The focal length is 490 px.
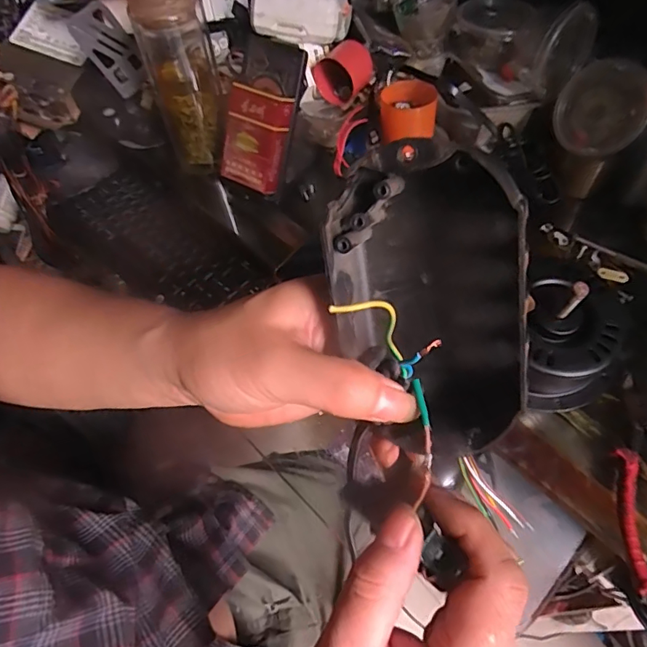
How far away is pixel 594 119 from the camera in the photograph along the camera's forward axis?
1.456 ft

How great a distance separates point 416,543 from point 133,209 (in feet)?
2.02

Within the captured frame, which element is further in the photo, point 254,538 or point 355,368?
point 254,538

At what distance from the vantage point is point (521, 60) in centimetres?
48.5

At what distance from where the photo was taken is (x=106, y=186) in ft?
2.29

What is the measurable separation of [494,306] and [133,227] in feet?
1.93

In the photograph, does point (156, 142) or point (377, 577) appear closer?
point (377, 577)

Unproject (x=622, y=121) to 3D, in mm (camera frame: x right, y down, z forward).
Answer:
(262, -177, 429)

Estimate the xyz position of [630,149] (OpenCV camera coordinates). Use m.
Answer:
(0.285, -0.161, 0.455)

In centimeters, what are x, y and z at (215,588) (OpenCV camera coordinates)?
(-9.3, 22.7, 41.0)

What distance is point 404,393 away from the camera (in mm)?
211

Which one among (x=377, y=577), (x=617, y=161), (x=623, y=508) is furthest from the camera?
(x=617, y=161)

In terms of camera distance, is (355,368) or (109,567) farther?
(109,567)

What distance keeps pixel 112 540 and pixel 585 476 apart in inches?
13.29

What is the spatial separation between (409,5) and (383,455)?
19.54 inches

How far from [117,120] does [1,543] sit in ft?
1.57

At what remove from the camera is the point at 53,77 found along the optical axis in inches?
22.78

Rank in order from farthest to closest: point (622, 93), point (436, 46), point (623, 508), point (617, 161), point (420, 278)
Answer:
point (436, 46) > point (617, 161) > point (622, 93) > point (623, 508) > point (420, 278)

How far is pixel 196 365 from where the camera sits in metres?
0.22

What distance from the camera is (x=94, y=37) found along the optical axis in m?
0.52

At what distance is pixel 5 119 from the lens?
578 millimetres

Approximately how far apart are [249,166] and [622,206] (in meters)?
0.38

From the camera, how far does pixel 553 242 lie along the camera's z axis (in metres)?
0.46
